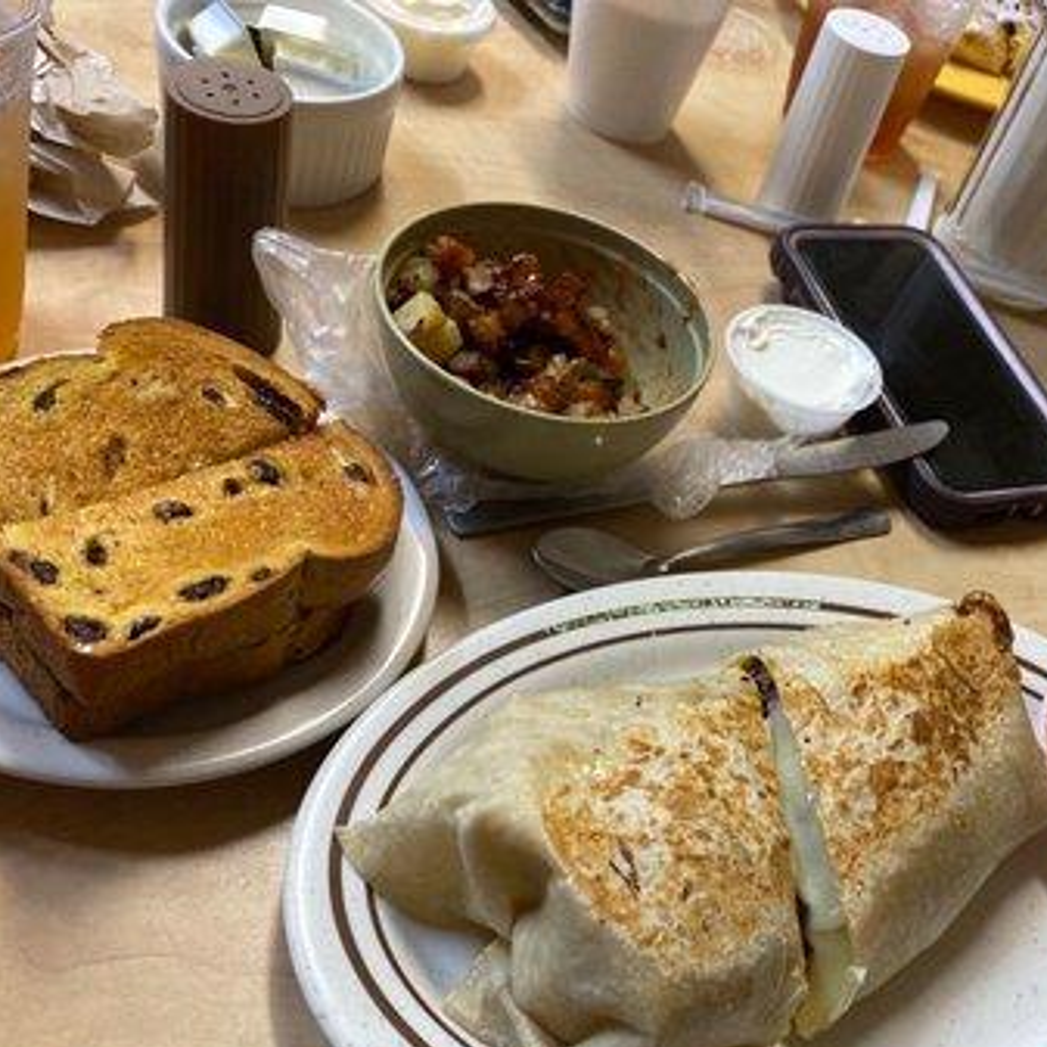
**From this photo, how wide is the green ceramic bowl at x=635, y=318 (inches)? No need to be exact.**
5

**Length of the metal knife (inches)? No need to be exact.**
8

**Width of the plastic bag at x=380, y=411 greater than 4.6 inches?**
No

